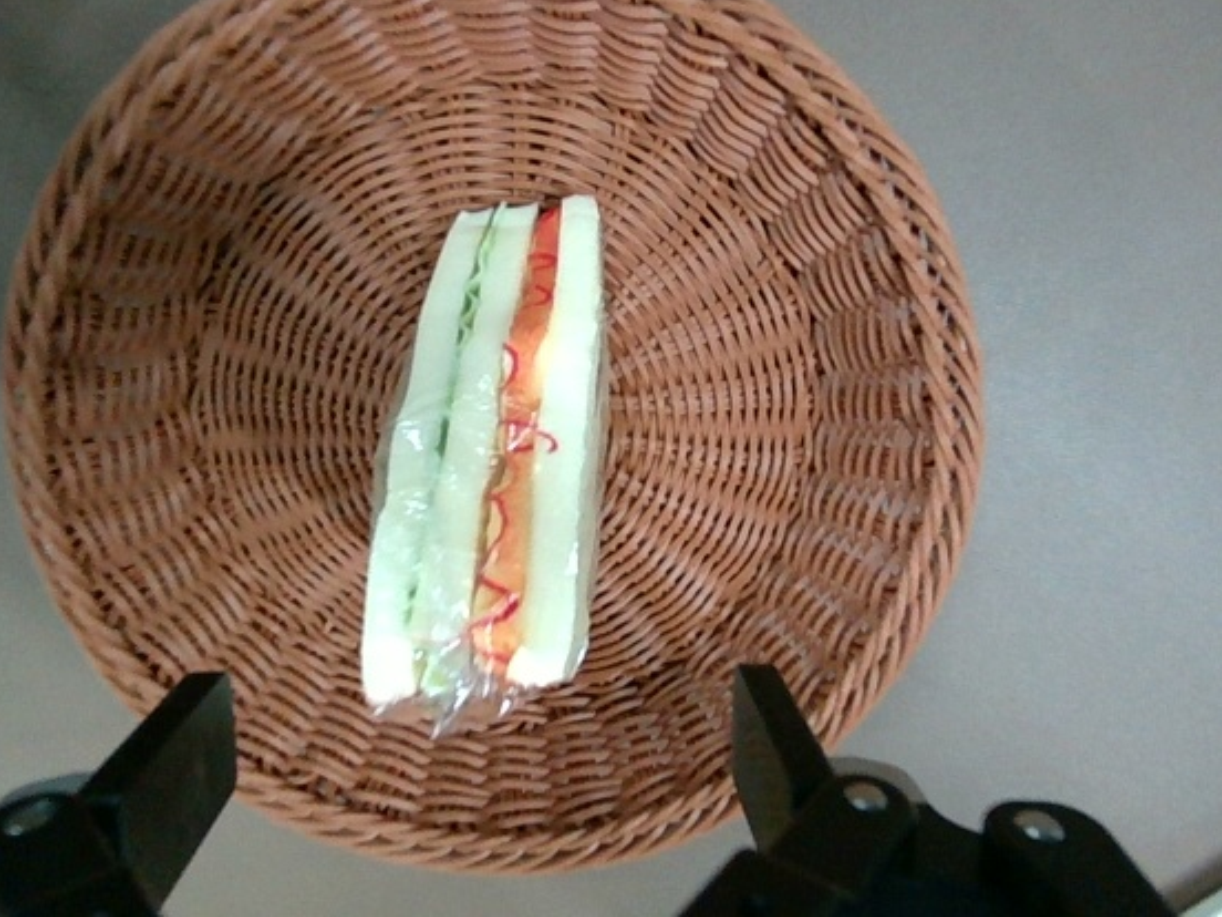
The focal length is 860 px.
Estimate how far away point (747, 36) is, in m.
0.23
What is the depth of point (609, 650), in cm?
31.0
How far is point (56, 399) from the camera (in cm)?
25.9
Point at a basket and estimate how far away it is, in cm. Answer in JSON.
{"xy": [809, 406], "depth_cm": 29.4}
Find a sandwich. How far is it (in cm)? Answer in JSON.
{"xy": [490, 519], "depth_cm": 20.3}
